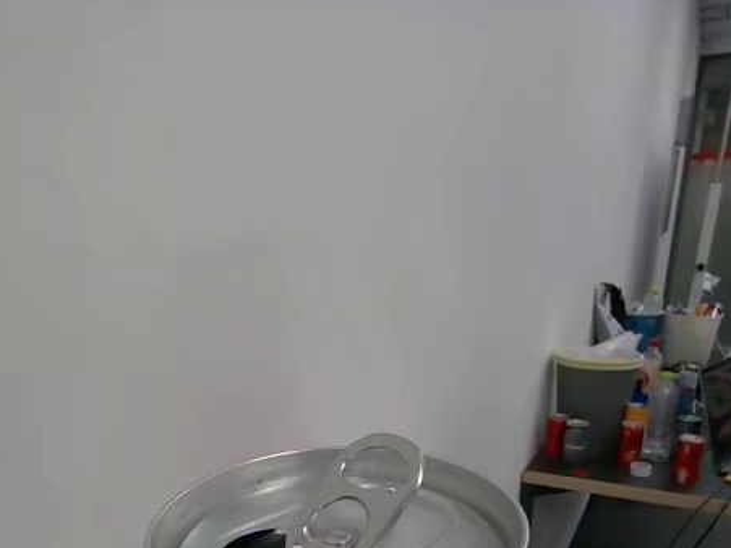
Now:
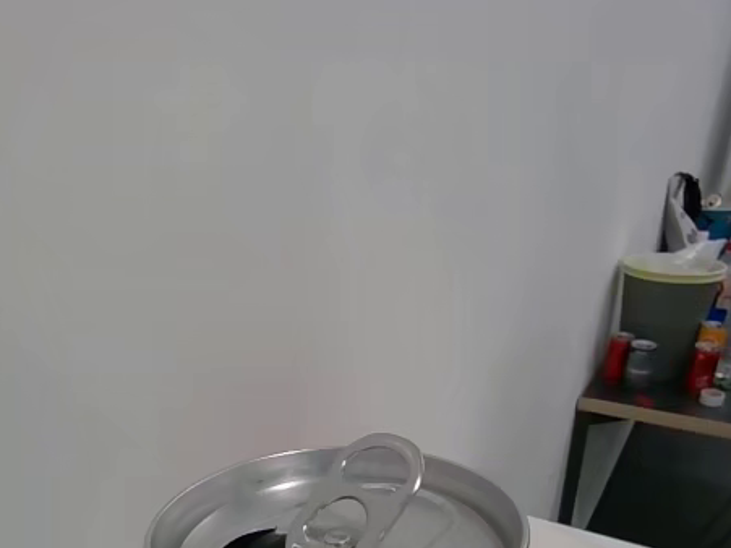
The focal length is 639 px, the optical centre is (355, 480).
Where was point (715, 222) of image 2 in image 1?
[639, 325]
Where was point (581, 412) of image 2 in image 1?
[526, 484]
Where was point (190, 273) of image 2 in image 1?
[186, 314]
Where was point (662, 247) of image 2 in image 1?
[592, 343]
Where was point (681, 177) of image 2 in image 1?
[606, 286]
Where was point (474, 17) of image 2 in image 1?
[402, 150]
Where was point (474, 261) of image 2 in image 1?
[412, 335]
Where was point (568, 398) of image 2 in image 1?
[512, 470]
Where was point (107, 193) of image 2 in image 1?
[132, 252]
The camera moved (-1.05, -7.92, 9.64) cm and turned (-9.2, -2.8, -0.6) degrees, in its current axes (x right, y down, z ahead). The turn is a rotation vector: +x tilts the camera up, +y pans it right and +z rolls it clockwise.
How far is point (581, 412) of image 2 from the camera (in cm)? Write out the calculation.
Match in image 1: (526, 484)
Lens distortion: small
With the camera's turn undone = (526, 484) rotated by (9.2, 2.8, 0.6) degrees = (563, 382)
Parallax in y = 382 - 412 = -30 px
Pixels from centre = 382 - 480 = -98 px
Depth = (focal length * move down - pixels from centre * move ahead) / parallax = (639 * (-7.92) - (-98) * 9.64) / (-30) = (-5060.88 - (-944.72)) / (-30) = -4116.16 / (-30) = 137.2 cm
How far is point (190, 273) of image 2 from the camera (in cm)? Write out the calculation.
Match in image 1: (186, 314)
Lens distortion: small
With the camera's turn undone = (186, 314) rotated by (9.2, 2.8, 0.6) degrees = (213, 200)
Parallax in y = 200 - 273 = -73 px
Pixels from centre = 200 - 480 = -280 px
Depth = (focal length * move down - pixels from centre * move ahead) / parallax = (639 * (-7.92) - (-280) * 9.64) / (-73) = (-5060.88 - (-2699.2)) / (-73) = -2361.68 / (-73) = 32.4 cm
